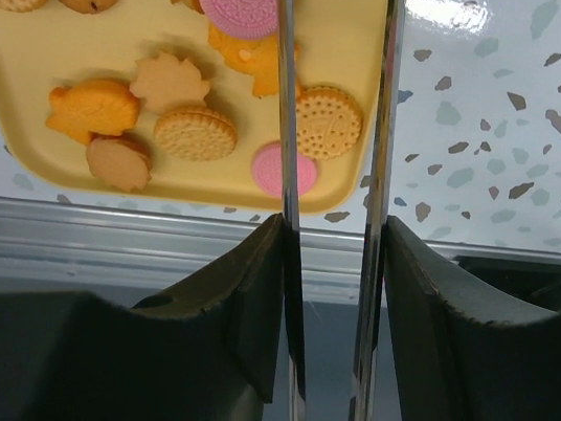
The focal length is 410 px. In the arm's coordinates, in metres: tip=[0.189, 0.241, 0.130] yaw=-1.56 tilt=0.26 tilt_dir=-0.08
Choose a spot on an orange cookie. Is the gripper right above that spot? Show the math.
Orange cookie: pixel (169, 83)
Where the gripper would land: (332, 96)
Error right in the image ≈ -0.090 m
Error up in the image ≈ 0.012 m
Image right, in the arm's axes = (cos(yaw), sin(yaw)) = (cos(-1.56), sin(-1.56)) = (0.011, -1.000)
Image up, in the arm's axes = (-sin(yaw), cos(yaw)) = (1.000, 0.011)
Move = error right × image right + error up × image up = -0.090 × (0.011, -1.000) + 0.012 × (1.000, 0.011) = (0.011, 0.090) m
Goal = tip + move = (0.189, 0.241) + (0.011, 0.090) = (0.200, 0.331) m
Length of the move = √(0.011² + 0.090²) = 0.091 m
Lined up (within 0.02 m)? 0.091 ≥ 0.02, so no
